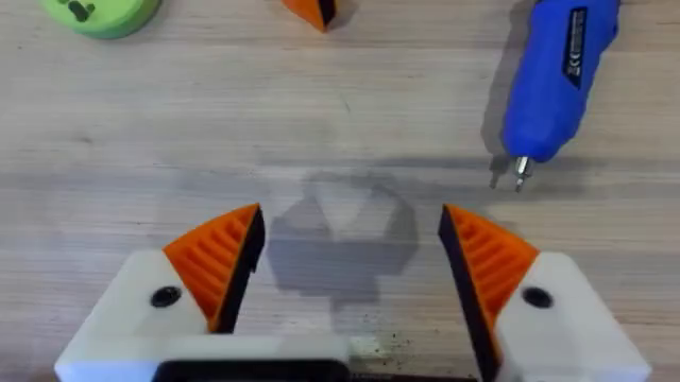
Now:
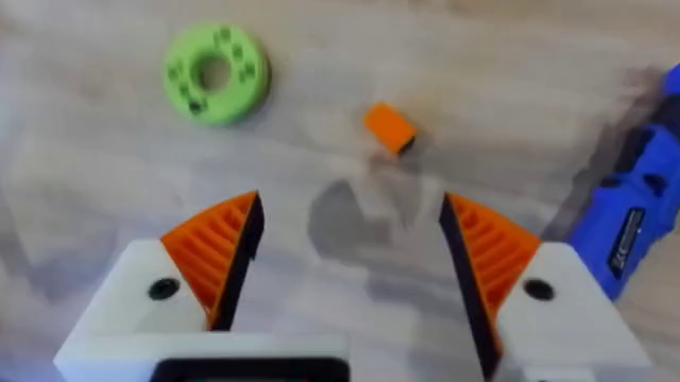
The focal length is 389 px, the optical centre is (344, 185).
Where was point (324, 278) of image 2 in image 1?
[272, 184]
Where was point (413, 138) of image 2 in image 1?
[337, 7]
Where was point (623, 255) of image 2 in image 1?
[576, 60]
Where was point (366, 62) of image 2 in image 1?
out of view
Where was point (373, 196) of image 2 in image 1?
[307, 80]
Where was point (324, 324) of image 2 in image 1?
[283, 236]
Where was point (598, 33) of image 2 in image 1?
out of view
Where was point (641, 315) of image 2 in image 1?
[608, 140]
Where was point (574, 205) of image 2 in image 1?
[517, 41]
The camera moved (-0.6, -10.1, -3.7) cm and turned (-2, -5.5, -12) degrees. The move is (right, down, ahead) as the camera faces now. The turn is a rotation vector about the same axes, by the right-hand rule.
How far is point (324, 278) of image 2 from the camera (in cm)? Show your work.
Same point in image 1: (272, 184)
Lens distortion: small
Without the rotation = (272, 184) rotated by (2, 5.5, 12) degrees = (313, 160)
Shift in y = 160 - 278 = -118 px
Pixels from centre = 160 - 185 = -25 px
Depth = (focal length * move down - pixels from centre * move ahead) / shift = (389 * (-10.1) - (-25) * (-3.7)) / (-118) = (-3928.9 - 92.5) / (-118) = -4021.4 / (-118) = 34.1 cm
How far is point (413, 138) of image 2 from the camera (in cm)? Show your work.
Same point in image 1: (337, 7)
Lens distortion: small
Without the rotation = (337, 7) rotated by (2, 5.5, 12) degrees = (414, -5)
Shift in y = -5 - 138 = -143 px
Pixels from centre = -5 - 185 = -190 px
Depth = (focal length * move down - pixels from centre * move ahead) / shift = (389 * (-10.1) - (-190) * (-3.7)) / (-143) = (-3928.9 - 703) / (-143) = -4631.9 / (-143) = 32.4 cm
